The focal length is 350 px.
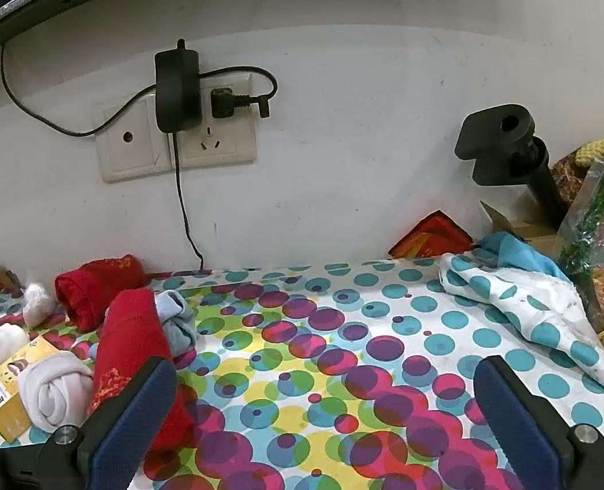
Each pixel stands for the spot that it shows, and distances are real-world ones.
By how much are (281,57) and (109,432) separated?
319 millimetres

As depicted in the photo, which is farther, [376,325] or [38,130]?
[38,130]

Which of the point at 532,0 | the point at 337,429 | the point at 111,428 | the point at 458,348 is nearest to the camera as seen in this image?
the point at 111,428

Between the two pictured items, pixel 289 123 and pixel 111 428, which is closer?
pixel 111 428

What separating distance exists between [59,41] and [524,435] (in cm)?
47.0

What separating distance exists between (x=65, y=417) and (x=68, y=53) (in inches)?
13.72

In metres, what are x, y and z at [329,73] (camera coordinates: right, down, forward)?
(0.024, -0.162, 0.305)

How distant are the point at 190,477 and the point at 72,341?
0.635 ft

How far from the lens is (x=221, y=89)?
29.8cm

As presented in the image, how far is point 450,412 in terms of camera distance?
0.185 metres

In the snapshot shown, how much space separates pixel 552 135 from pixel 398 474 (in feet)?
1.275

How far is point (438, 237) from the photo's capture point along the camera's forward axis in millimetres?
358

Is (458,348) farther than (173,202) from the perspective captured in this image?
No

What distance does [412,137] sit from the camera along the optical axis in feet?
1.083

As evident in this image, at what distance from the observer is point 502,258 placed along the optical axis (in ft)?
1.030

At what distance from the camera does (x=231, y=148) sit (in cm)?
32.9

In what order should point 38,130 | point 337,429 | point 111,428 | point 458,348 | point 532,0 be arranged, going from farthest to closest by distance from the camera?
point 38,130 → point 532,0 → point 458,348 → point 337,429 → point 111,428

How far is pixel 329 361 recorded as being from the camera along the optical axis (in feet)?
0.797

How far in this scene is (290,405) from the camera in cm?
20.8

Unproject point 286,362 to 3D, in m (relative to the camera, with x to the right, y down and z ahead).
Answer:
(-0.012, 0.085, 0.246)

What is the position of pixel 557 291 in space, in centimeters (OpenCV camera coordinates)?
(21.6, 3.8, 24.1)

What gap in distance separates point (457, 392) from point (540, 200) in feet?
0.778

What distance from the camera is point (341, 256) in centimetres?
38.2
